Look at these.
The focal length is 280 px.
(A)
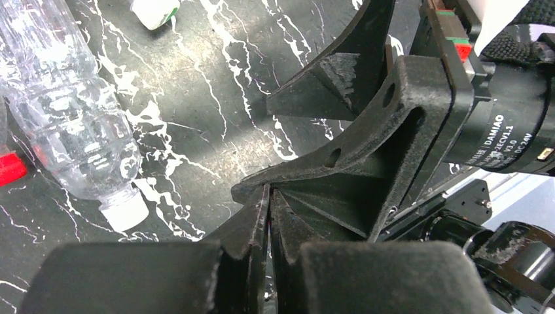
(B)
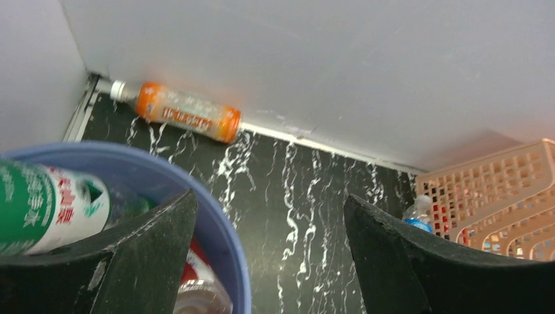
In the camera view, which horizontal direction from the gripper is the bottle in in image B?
left
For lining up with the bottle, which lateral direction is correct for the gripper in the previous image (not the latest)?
left
